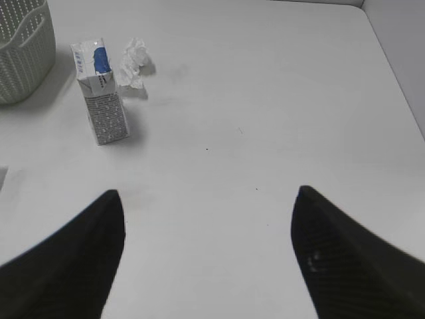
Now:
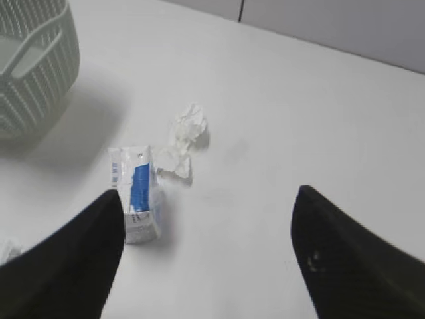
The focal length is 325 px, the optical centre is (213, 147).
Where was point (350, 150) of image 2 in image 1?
[268, 56]
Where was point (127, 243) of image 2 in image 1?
[102, 143]
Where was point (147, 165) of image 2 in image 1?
[104, 48]
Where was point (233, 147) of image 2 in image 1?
[176, 70]
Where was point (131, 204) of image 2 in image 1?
[96, 71]
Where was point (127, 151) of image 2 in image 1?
[85, 43]
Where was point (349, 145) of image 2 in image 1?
[267, 53]
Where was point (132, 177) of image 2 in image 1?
[93, 57]
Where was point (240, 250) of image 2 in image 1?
[198, 130]
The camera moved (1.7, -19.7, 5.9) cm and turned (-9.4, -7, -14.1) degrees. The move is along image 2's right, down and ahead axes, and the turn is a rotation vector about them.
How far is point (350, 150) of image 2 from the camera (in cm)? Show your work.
In image 1: (268, 56)
Lens distortion: small
Without the rotation = (268, 56) rotated by (9.4, 7, 14.1) degrees = (344, 15)
Parallax in y = 15 - 150 = -135 px
Pixels from centre = 15 - 147 = -132 px
Depth = (focal length * move down - pixels from centre * move ahead) / parallax = (325 * (-19.7) - (-132) * 5.9) / (-135) = (-6402.5 - (-778.8)) / (-135) = -5623.7 / (-135) = 41.7 cm
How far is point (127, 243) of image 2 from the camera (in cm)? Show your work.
In image 1: (102, 143)
Lens distortion: small
Without the rotation = (102, 143) rotated by (9.4, 7, 14.1) degrees = (153, 69)
Parallax in y = 69 - 243 = -174 px
Pixels from centre = 69 - 147 = -78 px
Depth = (focal length * move down - pixels from centre * move ahead) / parallax = (325 * (-19.7) - (-78) * 5.9) / (-174) = (-6402.5 - (-460.2)) / (-174) = -5942.3 / (-174) = 34.2 cm
